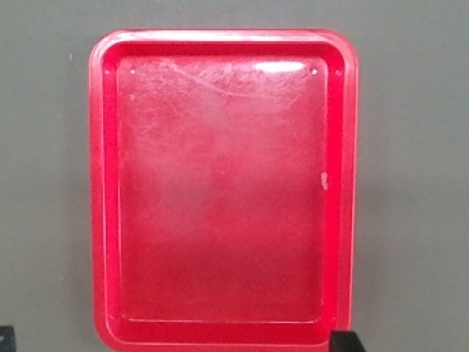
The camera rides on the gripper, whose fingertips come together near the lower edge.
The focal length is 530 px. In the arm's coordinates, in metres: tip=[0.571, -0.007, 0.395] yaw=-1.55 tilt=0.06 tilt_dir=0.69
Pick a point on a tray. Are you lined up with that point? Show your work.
Tray: pixel (223, 131)
Where the gripper would land: (212, 177)
Error right in the picture: about 0.013 m
Error up in the picture: about 0.048 m
Picture right, in the arm's axes = (cos(yaw), sin(yaw)) = (cos(-1.55), sin(-1.55)) = (0.021, -1.000)
Picture up, in the arm's axes = (-sin(yaw), cos(yaw)) = (1.000, 0.021)
Move = error right * picture right + error up * picture up = 0.013 * (0.021, -1.000) + 0.048 * (1.000, 0.021) = (0.048, -0.012) m
Target = tip + move = (0.571, -0.007) + (0.048, -0.012) = (0.619, -0.019) m
Distance to move = sqrt(0.048^2 + (-0.012)^2) = 0.049 m
Lined up (within 0.02 m)? 0.049 >= 0.02, so no
